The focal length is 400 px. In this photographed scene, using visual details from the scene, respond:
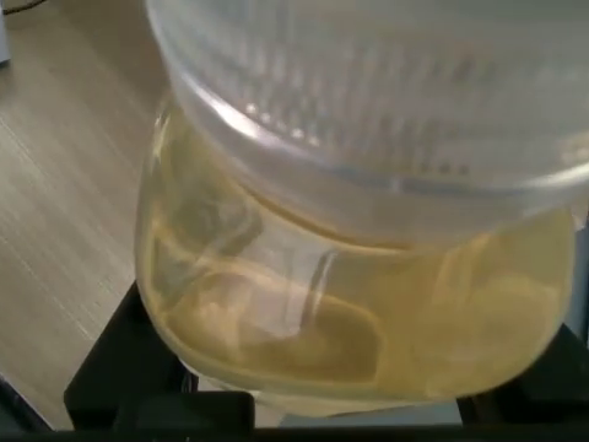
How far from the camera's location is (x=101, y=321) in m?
0.36

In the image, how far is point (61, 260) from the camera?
0.36m

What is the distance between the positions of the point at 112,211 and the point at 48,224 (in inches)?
2.29

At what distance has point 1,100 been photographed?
38.2cm

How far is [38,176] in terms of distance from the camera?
37.4 centimetres

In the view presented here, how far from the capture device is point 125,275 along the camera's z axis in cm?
38.2

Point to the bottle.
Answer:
[377, 246]

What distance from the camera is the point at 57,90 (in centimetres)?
41.5

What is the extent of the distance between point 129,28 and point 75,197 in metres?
0.25

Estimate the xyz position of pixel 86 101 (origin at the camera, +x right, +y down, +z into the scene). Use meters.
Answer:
(-0.227, -0.131, 0.428)

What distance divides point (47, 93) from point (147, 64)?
0.417 feet

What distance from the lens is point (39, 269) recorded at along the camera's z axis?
1.137ft

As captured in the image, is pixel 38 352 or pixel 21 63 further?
pixel 21 63

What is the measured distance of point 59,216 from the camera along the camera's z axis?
371 millimetres

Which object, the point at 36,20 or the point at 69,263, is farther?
the point at 36,20

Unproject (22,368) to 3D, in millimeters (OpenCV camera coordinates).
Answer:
(-220, 120, 315)

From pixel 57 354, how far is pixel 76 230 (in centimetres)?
11.3
